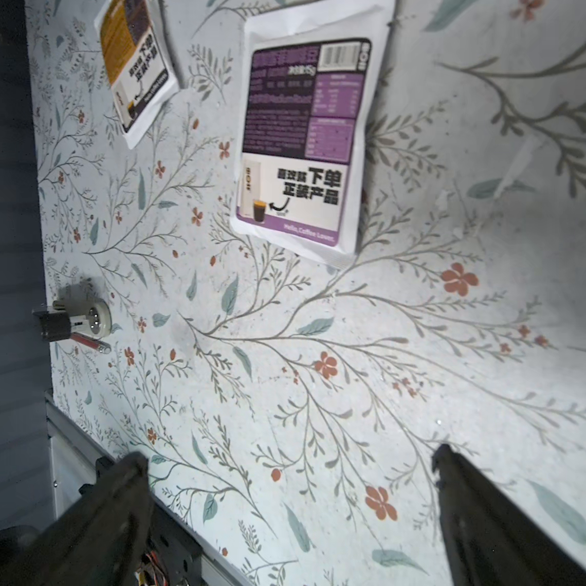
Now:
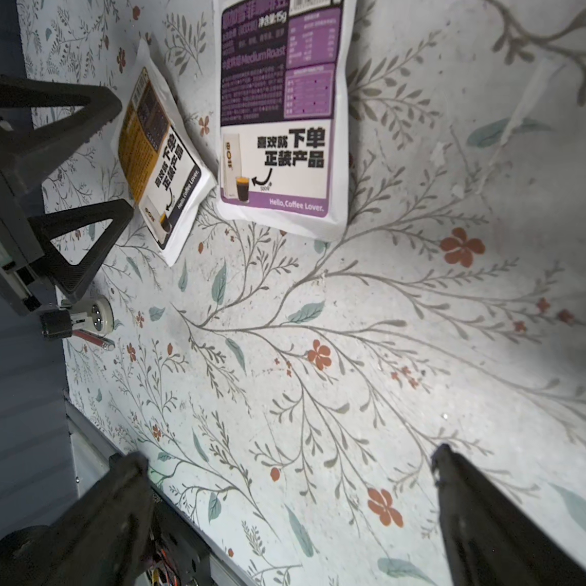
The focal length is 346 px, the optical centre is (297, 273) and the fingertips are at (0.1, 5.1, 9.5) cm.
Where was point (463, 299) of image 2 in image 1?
[459, 322]
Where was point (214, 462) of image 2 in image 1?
[213, 464]
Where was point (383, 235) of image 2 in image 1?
[391, 263]
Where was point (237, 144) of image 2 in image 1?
[258, 171]
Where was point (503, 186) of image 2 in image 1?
[495, 232]
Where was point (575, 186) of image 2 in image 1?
[552, 238]
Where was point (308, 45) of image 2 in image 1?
[332, 100]
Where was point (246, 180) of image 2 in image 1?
[263, 203]
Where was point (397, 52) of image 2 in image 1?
[410, 112]
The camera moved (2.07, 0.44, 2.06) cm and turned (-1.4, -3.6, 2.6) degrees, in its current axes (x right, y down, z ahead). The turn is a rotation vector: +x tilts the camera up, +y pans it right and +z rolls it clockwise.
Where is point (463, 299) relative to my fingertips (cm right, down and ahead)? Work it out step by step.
Same point in image 1: (459, 322)
Lens distortion: small
Without the rotation = (459, 322) rotated by (1.4, 3.6, -2.6) degrees = (488, 307)
Disparity in x = 488 - 463 = 25 px
Pixels from centre = 488 - 297 = 191 px
Depth = (focal length · move right - pixels from centre · move ahead) / disparity = (346 · 2.07 - 191 · 2.06) / 25 = (716.22 - 393.46) / 25 = 322.76 / 25 = 12.9 cm
Right of the camera = (x - centre x) · depth / focal length = (463 - 297) · 12.9 / 346 = 6.2 cm
Down from the camera = (y - centre y) · depth / focal length = (299 - 273) · 12.9 / 346 = 1.0 cm
From the fingertips = (right, down, depth) - fingertips = (6.2, 1.0, 12.9) - (0.1, 5.1, 9.5) = (6.1, -4.1, 3.4) cm
Between the fingers? no
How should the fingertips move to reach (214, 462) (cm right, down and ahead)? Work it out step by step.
Same point in image 1: (213, 464)
Lens distortion: small
Without the rotation = (213, 464) rotated by (1.4, 3.6, -2.6) degrees = (245, 454)
Disparity in x = 245 - 214 = 31 px
Pixels from centre = 245 - 297 = -52 px
Depth = (focal length · move right - pixels from centre · move ahead) / disparity = (346 · 2.07 - (-52) · 2.06) / 31 = (716.22 - (-107.12)) / 31 = 823.34 / 31 = 26.6 cm
Right of the camera ≈ -6.3 cm
Down from the camera ≈ 13.6 cm
From the fingertips = (right, down, depth) - fingertips = (-6.3, 13.6, 26.6) - (0.1, 5.1, 9.5) = (-6.4, 8.5, 17.1) cm
Between the fingers? no
